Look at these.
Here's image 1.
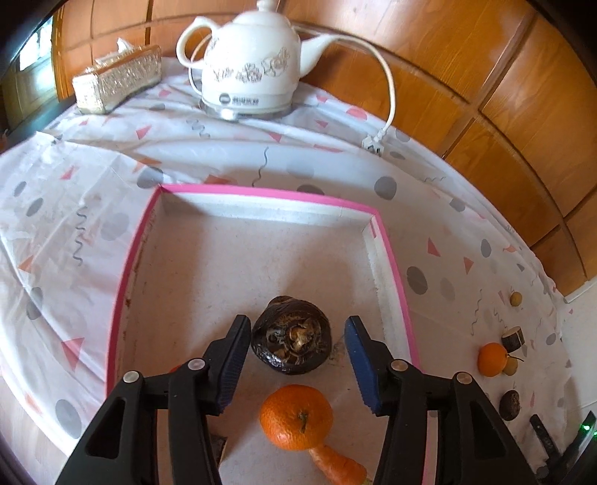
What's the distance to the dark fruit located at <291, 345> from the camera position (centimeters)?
The camera is 12.0 centimetres from the dark fruit located at <291, 345>.
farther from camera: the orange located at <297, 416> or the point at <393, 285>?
That would be the point at <393, 285>.
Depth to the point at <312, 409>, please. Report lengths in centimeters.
Somewhere near 9.6 centimetres.
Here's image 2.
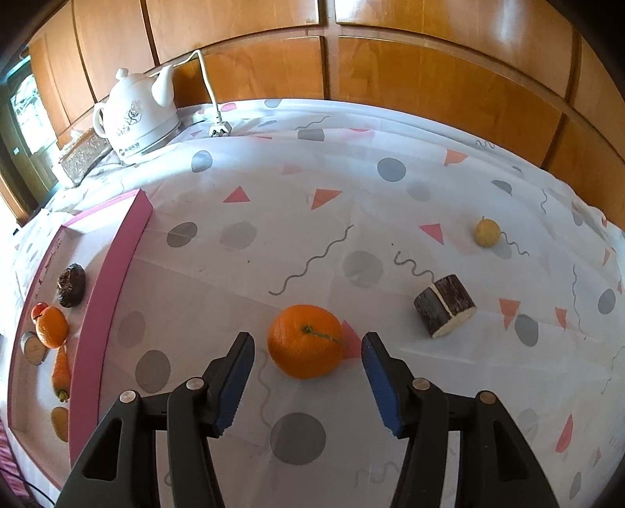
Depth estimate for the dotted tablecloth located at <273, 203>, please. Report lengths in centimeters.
The depth is 21.1 centimetres.
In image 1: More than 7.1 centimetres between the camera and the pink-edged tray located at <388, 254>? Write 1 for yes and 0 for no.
1
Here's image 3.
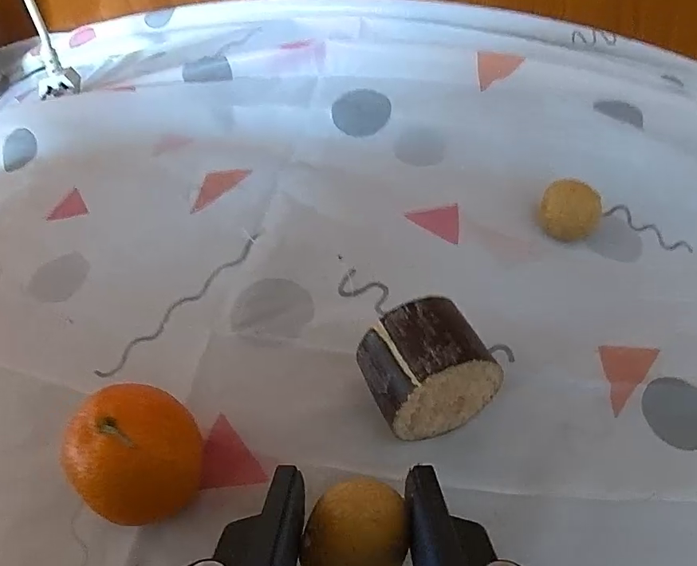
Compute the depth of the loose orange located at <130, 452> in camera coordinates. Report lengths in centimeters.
Close to 10.8 centimetres.
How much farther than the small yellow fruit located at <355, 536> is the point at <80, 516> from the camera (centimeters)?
It's 2.7 centimetres farther away.
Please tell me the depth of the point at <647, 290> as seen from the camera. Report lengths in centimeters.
It's about 17.3 centimetres away.
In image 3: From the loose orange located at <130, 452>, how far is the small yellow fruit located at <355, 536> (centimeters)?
Somewhere around 5.9 centimetres.
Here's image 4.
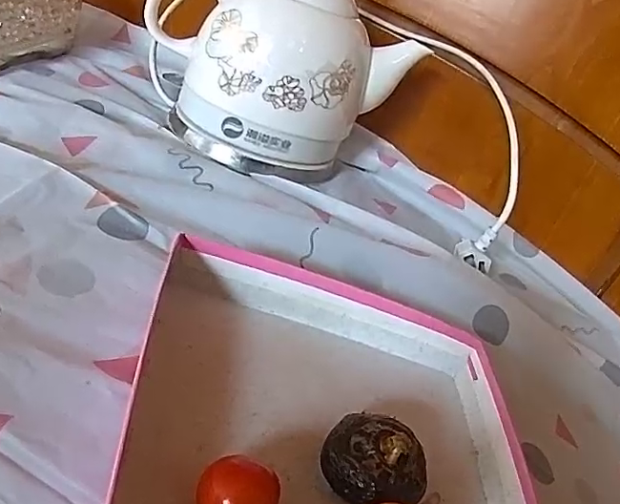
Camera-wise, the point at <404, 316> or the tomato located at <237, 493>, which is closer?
Going with the tomato located at <237, 493>.
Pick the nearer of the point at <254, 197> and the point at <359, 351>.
Looks like the point at <359, 351>.
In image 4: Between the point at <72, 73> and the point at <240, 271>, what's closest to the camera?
I'd say the point at <240, 271>.
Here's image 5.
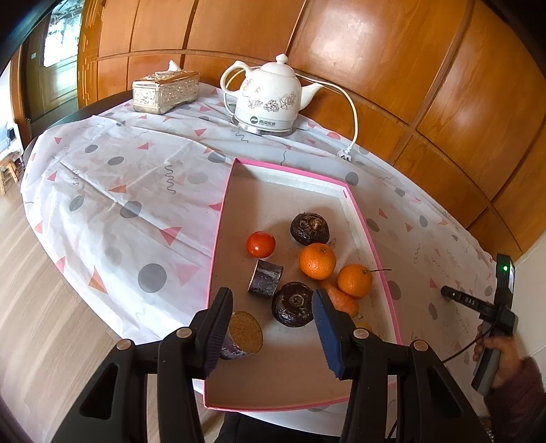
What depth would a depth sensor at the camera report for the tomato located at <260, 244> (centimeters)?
The tomato located at <260, 244> sits about 20.8 centimetres away.
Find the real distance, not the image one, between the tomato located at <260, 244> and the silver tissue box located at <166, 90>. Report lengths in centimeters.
About 47.3 centimetres, straight-line.
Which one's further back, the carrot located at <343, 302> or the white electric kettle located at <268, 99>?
The farther one is the white electric kettle.
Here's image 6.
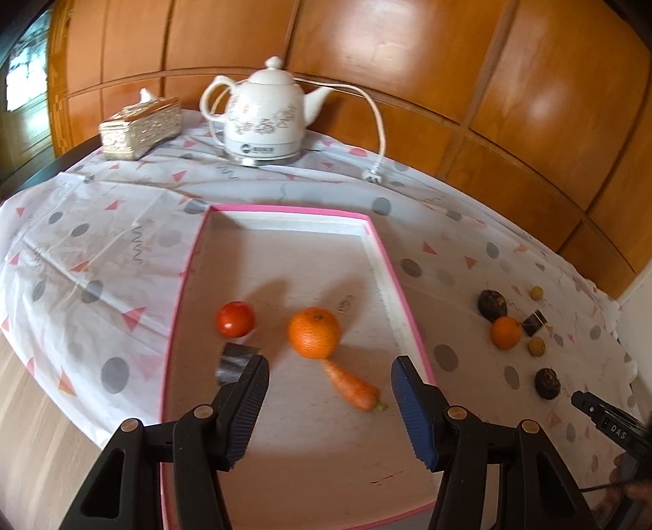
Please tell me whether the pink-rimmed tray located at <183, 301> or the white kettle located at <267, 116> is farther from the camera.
The white kettle is the more distant one.
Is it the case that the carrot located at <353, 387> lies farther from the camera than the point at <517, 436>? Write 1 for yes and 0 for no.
1
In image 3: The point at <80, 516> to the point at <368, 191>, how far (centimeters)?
Around 17.1 centimetres, point to point.
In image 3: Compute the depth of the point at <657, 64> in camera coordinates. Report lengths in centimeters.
About 28.2 centimetres from the camera.
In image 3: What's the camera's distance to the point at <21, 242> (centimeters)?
Roughly 21.0 centimetres from the viewpoint.
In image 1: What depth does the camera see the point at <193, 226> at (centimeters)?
16.8 centimetres or so.
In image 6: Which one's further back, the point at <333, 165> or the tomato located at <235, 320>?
The point at <333, 165> is farther.
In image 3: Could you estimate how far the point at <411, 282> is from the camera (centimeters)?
I'd estimate 18.0 centimetres.
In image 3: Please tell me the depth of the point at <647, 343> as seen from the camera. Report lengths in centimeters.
Estimated at 15.6 centimetres.
